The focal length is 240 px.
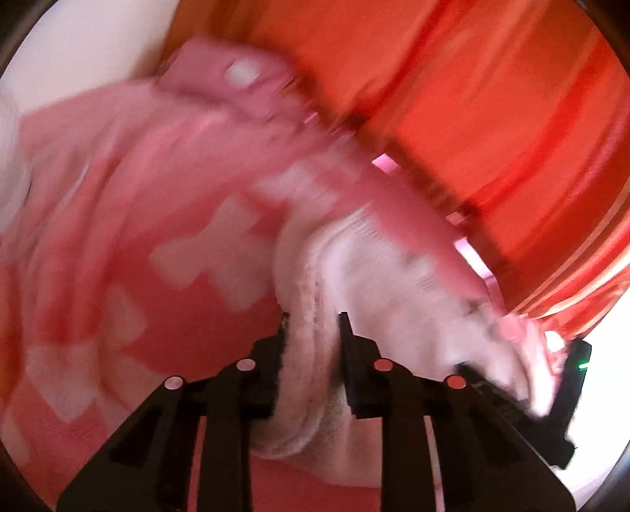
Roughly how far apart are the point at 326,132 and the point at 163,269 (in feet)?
1.38

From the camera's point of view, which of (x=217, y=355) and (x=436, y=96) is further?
(x=436, y=96)

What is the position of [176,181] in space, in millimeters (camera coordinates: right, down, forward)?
(-140, -79, 210)

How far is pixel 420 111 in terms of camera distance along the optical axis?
0.37 meters

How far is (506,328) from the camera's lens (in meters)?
0.41

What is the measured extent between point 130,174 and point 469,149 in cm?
54.8

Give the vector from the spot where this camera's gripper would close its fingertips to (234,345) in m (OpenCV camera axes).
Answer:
(-0.057, 0.027, 0.027)

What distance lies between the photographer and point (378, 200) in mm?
395

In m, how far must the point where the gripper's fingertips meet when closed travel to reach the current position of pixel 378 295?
0.13

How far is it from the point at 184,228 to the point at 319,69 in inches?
14.19

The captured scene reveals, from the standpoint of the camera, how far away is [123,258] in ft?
0.47

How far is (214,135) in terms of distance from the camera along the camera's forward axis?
11.12 inches

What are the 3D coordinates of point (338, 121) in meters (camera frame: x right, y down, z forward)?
(0.046, -0.275, 0.429)

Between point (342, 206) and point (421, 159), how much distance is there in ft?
0.86

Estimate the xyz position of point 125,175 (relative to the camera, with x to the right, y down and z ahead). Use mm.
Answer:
(-185, -81, 174)

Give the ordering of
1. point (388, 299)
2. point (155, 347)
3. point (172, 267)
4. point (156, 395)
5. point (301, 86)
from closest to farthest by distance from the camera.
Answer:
1. point (156, 395)
2. point (155, 347)
3. point (172, 267)
4. point (388, 299)
5. point (301, 86)

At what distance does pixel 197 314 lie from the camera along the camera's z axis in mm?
156

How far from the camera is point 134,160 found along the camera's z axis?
0.19m

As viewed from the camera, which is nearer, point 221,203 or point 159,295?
point 159,295

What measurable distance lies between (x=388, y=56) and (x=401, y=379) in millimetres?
434

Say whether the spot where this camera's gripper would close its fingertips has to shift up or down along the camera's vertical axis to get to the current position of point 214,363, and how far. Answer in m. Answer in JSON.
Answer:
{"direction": "down", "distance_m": 0.036}

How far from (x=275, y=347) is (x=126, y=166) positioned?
0.23 metres

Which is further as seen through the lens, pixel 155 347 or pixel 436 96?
pixel 436 96

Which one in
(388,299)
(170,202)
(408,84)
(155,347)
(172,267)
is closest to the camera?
(155,347)

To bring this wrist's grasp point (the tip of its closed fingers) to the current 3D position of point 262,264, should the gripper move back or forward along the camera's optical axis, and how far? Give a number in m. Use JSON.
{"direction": "forward", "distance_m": 0.080}

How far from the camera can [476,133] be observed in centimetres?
34.8

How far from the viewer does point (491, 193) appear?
45.8 cm
